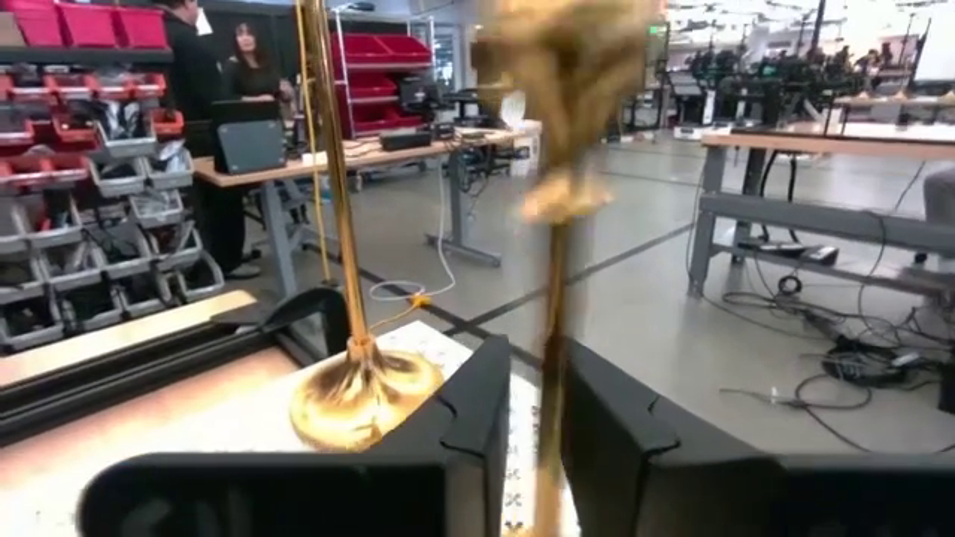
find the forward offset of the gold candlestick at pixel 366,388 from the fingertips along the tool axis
7.0 centimeters
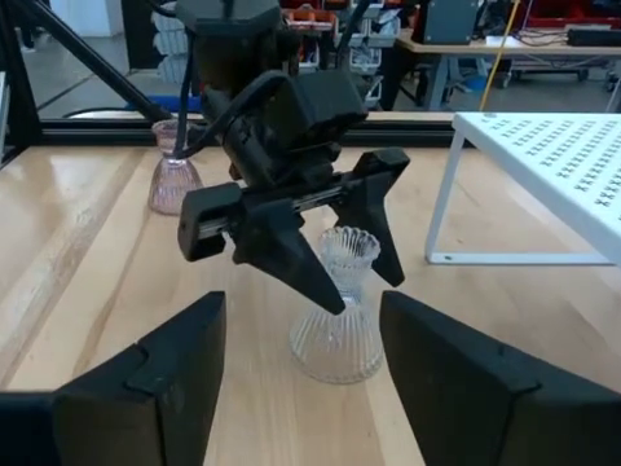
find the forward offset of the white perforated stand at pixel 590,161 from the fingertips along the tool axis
15.1 centimeters
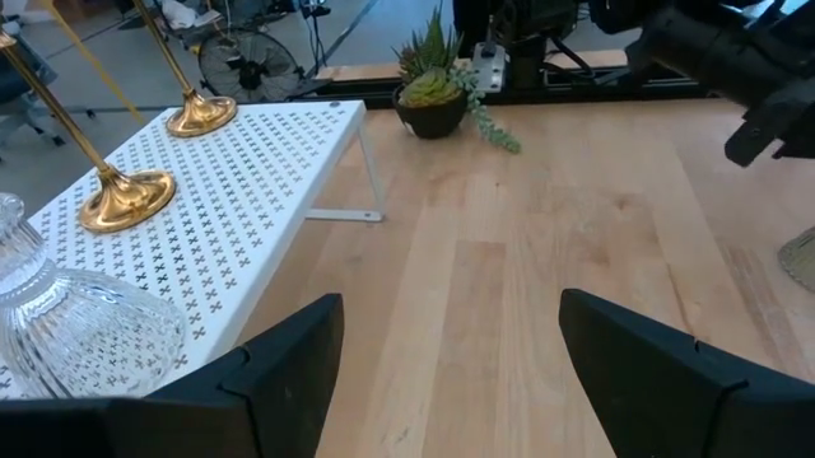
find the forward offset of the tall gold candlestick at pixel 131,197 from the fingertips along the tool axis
18.0 centimeters
